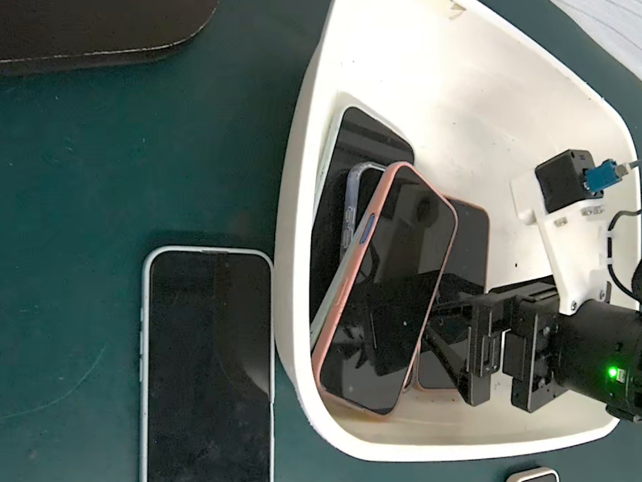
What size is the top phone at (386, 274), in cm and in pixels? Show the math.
Physical size ≈ 14.5 cm
Endpoints: (345, 400), (420, 176)
Size in pixels = √((420 - 345)² + (400 - 176)²) = 236 px
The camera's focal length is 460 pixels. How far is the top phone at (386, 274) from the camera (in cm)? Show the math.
Distance = focal length · physical size / size in pixels = 460 · 14.5 / 236 = 28.3 cm
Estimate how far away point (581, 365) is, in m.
0.267
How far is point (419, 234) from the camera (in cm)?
31.3
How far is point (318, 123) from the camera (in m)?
0.232
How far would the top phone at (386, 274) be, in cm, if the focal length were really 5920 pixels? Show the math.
Distance = focal length · physical size / size in pixels = 5920 · 14.5 / 236 = 363.7 cm
